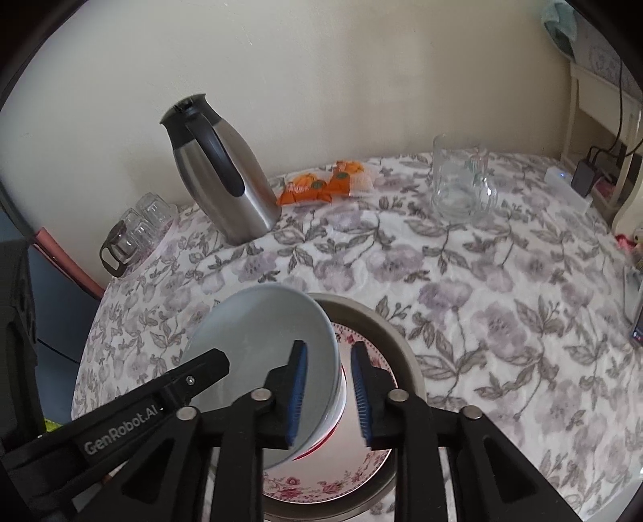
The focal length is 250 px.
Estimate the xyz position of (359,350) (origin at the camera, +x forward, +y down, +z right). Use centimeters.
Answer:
(11.2, 3.2, 1.6)

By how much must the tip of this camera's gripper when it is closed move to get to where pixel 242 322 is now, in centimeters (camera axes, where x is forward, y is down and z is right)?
(2.7, -1.0, -5.6)

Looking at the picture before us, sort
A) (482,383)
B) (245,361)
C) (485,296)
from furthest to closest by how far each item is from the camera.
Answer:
1. (485,296)
2. (482,383)
3. (245,361)

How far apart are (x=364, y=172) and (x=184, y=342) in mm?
411

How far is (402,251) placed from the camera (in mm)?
326

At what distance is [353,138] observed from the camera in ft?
1.556

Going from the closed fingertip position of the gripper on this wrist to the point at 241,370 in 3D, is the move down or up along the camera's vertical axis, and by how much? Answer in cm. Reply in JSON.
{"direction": "down", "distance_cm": 2.3}

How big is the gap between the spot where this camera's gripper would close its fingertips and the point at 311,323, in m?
0.018

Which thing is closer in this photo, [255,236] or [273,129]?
[255,236]

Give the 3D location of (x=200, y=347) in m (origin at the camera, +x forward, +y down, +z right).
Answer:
(0.150, 0.044, -0.086)

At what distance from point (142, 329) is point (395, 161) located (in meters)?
0.615

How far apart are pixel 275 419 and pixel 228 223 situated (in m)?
0.381

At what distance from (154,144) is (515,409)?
0.874 m

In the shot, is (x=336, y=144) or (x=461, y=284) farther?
(x=336, y=144)

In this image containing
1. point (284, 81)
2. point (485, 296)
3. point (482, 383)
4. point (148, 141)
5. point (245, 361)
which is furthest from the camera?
point (148, 141)

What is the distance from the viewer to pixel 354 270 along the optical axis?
0.331 meters

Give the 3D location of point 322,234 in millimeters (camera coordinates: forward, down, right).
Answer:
(376, -75, -5)

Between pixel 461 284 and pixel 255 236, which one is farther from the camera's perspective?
pixel 255 236

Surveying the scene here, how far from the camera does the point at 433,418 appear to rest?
6.8 centimetres

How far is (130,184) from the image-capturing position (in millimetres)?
555

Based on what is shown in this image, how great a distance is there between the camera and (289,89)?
0.383 meters

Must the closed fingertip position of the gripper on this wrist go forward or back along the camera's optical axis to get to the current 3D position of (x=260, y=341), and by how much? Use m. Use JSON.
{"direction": "forward", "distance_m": 0.025}

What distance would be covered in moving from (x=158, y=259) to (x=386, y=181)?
547 mm

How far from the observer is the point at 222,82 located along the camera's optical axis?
35.5cm

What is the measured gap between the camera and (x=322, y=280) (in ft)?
1.104

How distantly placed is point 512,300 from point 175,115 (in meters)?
0.504

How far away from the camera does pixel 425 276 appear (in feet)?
0.967
